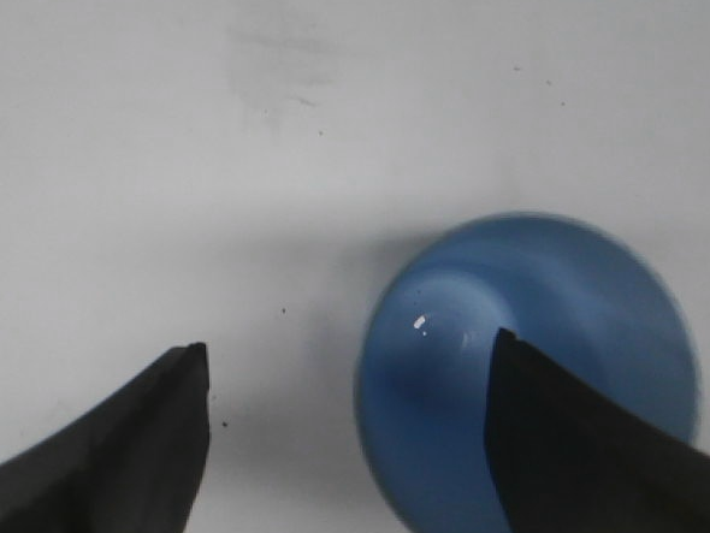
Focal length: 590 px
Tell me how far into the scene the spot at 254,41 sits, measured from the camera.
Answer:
206 millimeters.
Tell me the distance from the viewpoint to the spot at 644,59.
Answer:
Estimated at 217 millimeters.
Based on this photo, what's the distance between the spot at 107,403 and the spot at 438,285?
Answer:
Somewhere around 135 millimeters.
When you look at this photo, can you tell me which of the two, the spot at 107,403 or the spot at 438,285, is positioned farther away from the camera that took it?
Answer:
It would be the spot at 438,285.
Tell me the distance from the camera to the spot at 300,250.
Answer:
204 millimeters, roughly.
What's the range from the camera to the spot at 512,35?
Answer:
213 millimeters.
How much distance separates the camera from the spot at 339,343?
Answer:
205 millimeters or so.
